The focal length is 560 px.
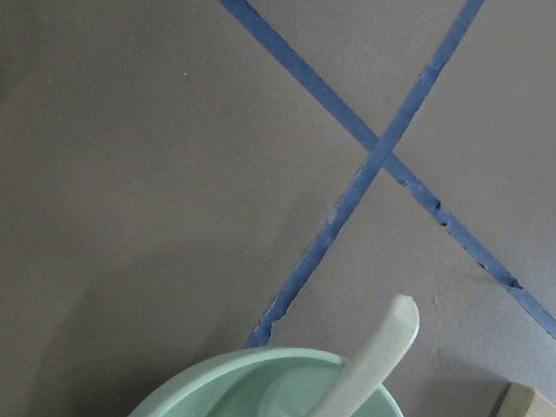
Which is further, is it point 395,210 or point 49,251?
point 395,210

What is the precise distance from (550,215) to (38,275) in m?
0.296

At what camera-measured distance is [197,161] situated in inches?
9.51

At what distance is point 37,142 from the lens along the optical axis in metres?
0.215

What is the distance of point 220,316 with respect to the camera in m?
0.247

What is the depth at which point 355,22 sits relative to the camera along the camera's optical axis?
276mm

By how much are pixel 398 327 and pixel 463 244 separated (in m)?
0.120

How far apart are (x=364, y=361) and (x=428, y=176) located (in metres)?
0.127

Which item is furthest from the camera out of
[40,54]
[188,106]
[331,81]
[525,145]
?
[525,145]

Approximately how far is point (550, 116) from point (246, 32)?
210 millimetres

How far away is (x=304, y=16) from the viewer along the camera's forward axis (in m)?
0.263

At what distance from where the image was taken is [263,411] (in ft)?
0.779

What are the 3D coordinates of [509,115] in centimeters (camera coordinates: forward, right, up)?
(32.7, 13.9, 5.6)

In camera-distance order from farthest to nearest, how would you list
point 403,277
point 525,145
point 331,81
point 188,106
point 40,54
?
point 525,145, point 403,277, point 331,81, point 188,106, point 40,54

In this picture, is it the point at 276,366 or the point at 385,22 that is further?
the point at 385,22

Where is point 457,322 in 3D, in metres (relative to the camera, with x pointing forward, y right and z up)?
(0.311, 0.103, -0.065)

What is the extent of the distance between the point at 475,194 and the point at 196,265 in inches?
6.66

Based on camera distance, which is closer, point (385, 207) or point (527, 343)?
point (385, 207)

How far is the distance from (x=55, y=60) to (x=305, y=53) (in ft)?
0.357

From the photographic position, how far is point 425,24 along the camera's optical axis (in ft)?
0.970

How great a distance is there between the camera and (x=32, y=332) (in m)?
0.214

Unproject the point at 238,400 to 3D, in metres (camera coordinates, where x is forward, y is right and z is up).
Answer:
(0.232, -0.016, -0.080)

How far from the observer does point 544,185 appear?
0.342m
